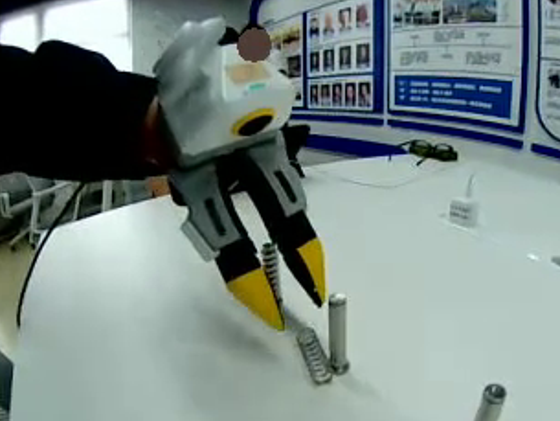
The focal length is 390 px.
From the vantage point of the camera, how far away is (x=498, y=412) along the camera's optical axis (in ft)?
0.45

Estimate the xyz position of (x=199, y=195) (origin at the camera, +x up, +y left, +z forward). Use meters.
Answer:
(0.011, 0.052, 0.249)

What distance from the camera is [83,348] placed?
0.30 meters

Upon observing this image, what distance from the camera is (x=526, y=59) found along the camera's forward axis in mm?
1818

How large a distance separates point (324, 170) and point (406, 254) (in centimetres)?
52.9

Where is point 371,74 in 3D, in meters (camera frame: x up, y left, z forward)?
(1.158, -0.705, 3.034)

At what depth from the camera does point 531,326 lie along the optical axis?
0.27 metres

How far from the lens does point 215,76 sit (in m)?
0.20

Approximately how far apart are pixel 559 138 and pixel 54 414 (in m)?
2.36

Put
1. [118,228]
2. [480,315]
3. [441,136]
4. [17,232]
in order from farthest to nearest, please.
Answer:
[17,232] > [441,136] > [118,228] > [480,315]

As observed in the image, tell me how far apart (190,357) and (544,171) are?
2278 millimetres

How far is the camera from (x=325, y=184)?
0.79m

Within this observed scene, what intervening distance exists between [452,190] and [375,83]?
2551 millimetres

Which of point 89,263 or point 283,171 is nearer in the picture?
point 283,171

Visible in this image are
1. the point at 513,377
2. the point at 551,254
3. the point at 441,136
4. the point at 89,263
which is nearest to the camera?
the point at 513,377

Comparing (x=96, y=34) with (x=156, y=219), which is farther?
(x=96, y=34)

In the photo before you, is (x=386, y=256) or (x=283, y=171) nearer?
(x=283, y=171)

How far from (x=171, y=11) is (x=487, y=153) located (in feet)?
12.55

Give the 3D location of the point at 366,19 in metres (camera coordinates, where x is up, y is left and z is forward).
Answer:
(1.641, -0.634, 2.930)

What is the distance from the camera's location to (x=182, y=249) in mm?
501

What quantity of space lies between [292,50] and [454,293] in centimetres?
407.2

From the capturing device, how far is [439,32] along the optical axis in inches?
91.61

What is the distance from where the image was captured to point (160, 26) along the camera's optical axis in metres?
4.10
